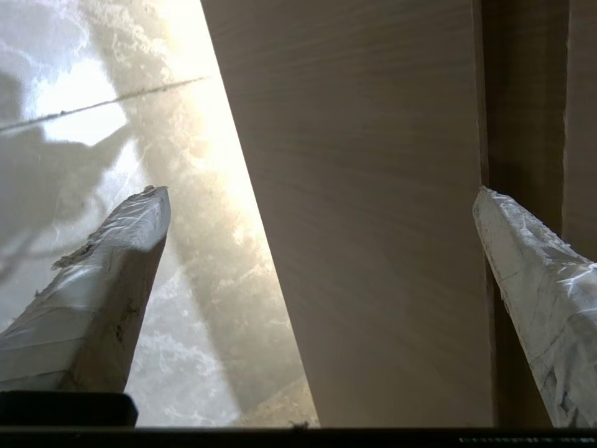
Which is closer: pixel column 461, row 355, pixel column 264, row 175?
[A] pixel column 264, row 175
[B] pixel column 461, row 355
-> [B] pixel column 461, row 355
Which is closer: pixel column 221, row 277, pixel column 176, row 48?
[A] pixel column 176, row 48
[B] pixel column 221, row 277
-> [A] pixel column 176, row 48
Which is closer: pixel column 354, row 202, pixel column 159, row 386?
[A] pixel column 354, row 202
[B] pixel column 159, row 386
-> [A] pixel column 354, row 202
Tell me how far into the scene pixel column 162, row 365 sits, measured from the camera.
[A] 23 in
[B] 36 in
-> [A] 23 in
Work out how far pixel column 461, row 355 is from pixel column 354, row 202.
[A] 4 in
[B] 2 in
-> [A] 4 in
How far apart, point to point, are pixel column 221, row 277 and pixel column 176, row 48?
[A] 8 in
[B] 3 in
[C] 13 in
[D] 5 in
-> [C] 13 in
